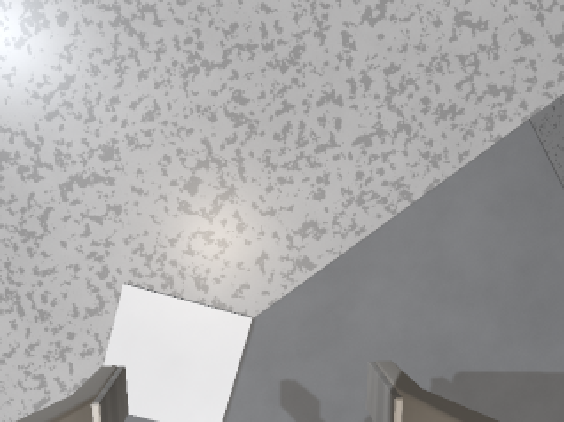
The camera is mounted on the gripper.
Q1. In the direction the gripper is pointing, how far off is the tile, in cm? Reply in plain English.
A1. It's 12.2 cm.

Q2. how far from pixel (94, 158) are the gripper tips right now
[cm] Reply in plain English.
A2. Around 17.7 cm, I'd say.

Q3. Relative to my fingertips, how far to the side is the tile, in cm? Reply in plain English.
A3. I'd say 4.4 cm left.

